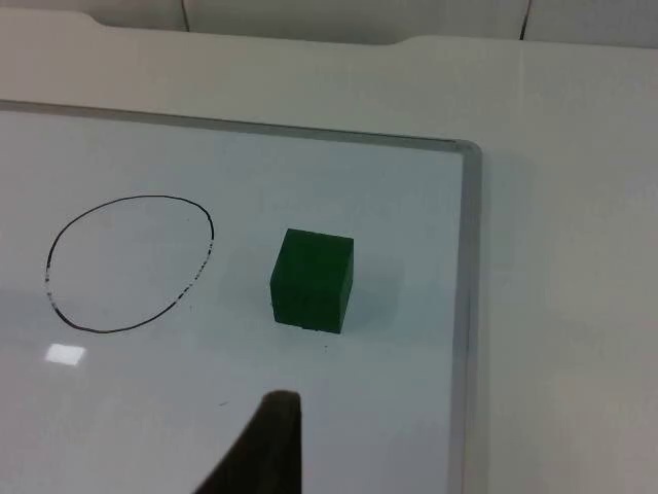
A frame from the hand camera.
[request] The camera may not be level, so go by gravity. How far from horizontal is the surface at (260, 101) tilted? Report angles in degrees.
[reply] 0
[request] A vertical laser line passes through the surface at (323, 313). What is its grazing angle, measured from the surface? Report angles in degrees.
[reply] 2
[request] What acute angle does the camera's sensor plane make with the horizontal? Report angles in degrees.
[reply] 43
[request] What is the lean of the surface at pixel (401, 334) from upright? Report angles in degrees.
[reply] 89
